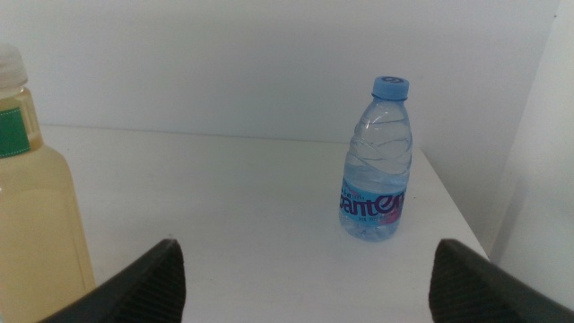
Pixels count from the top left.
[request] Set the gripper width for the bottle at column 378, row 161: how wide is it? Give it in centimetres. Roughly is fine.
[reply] To grasp the bottle at column 378, row 161, the gripper must open about 6 centimetres.
